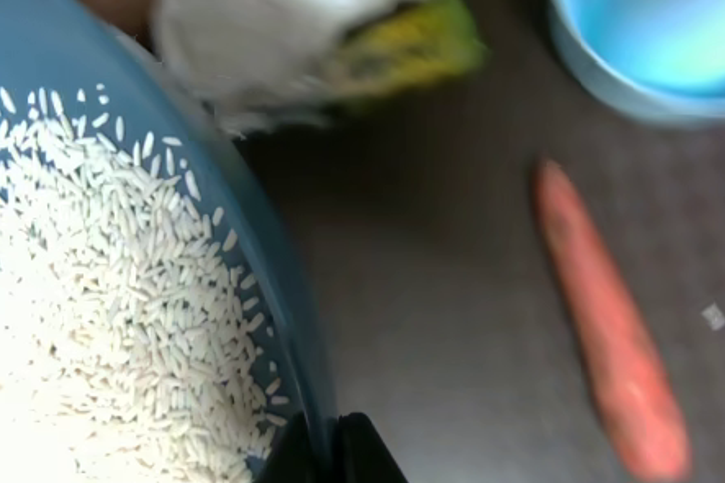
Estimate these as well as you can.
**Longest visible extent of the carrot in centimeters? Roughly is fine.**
about 14 cm

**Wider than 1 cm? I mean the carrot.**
yep

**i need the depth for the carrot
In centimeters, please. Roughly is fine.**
about 21 cm

